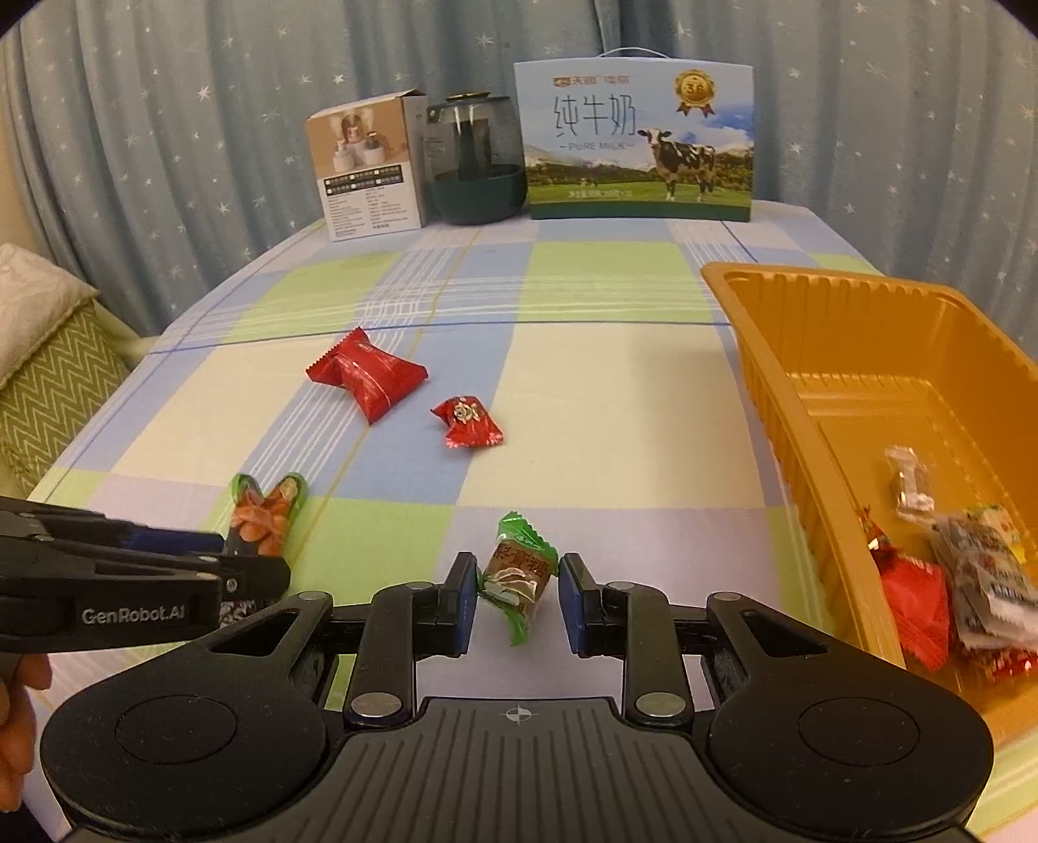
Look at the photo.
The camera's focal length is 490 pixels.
Input: will need to grip the small candy seen at (470,425), how wide is it
Output: 2.5 centimetres
Input: How far would I have to move to get from the orange tray seen at (856,364) to the green-wrapped snack seen at (517,574) in a straight line?
(A) 39.8 centimetres
(B) 58.9 centimetres
(C) 26.9 centimetres
(D) 18.1 centimetres
Output: C
Input: Estimate how far from the lens the orange tray is.
(A) 26.0 centimetres
(B) 56.1 centimetres
(C) 121.0 centimetres
(D) 12.1 centimetres
Output: A
